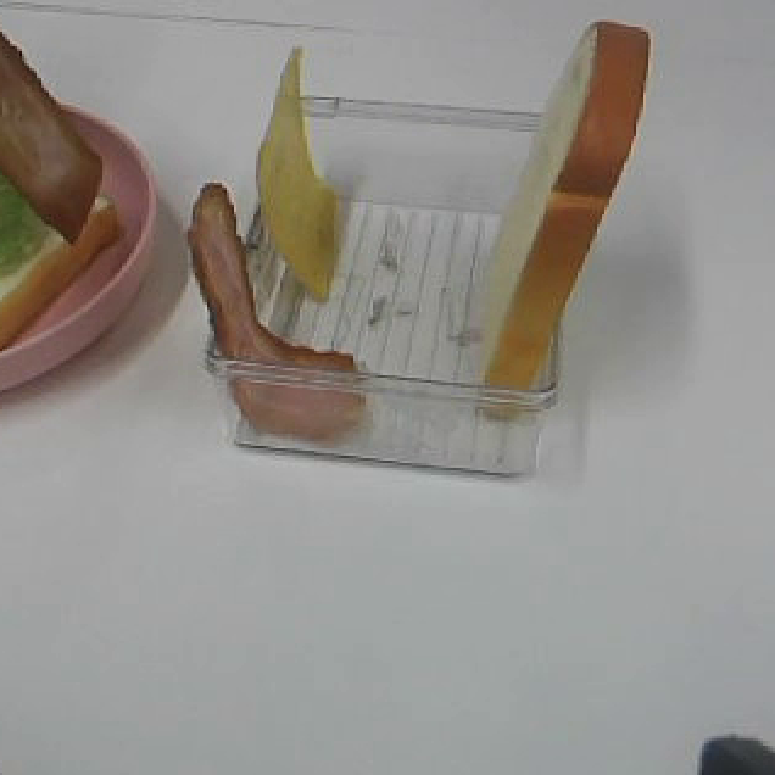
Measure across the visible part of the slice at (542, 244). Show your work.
Physical size: about 13.1 cm
Edge pixels: (490, 381), (626, 28)
Apparent size = sqrt((626 - 490)^2 + (381 - 28)^2) = 378 px
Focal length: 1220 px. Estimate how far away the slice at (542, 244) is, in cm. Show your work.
Distance from the camera = focal length * physical size / apparent size = 1220 * 13.1 / 378 = 42.3 cm
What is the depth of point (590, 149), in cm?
41.0
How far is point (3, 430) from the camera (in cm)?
49.7
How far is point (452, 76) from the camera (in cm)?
66.4
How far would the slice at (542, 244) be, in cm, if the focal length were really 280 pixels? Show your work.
Distance from the camera = focal length * physical size / apparent size = 280 * 13.1 / 378 = 9.7 cm
